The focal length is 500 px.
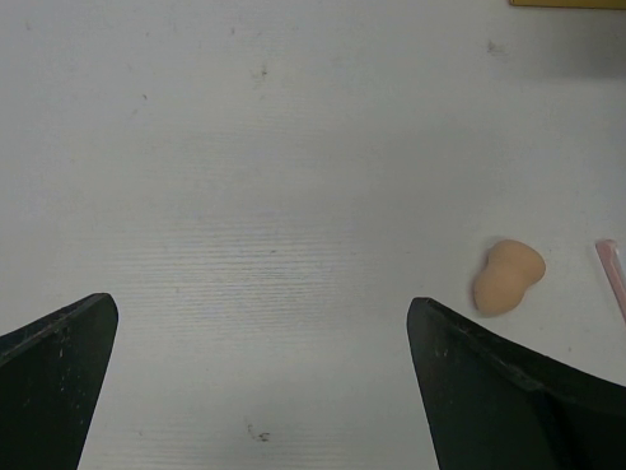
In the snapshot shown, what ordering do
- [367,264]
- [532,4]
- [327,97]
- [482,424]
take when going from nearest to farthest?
[482,424] → [367,264] → [327,97] → [532,4]

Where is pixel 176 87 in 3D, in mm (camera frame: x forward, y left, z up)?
(382, 106, 115)

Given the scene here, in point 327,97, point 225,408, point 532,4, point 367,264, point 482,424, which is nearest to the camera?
point 482,424

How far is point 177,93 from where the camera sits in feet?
1.25

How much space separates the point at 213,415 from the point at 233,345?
0.162ft

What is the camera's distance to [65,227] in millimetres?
350

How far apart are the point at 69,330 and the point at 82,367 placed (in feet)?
0.04

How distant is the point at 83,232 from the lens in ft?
1.15

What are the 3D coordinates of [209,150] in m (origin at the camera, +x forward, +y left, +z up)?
(0.374, 0.079, 0.063)

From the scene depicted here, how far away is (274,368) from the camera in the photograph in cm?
34.6

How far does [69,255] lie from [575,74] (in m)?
0.42

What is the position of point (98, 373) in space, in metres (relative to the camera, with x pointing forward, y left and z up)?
(0.132, 0.059, -0.038)

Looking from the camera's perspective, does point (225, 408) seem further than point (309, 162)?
No

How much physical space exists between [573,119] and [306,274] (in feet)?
0.82

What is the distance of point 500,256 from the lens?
35.6 cm

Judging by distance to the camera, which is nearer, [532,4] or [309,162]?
[309,162]

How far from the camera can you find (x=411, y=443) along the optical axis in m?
0.35

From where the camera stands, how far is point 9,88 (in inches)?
14.47

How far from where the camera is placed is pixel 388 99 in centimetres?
40.0

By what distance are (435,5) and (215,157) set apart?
22.4 centimetres

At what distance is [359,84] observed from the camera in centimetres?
40.0

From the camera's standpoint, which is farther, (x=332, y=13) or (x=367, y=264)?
(x=332, y=13)

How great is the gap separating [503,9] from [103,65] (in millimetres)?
330
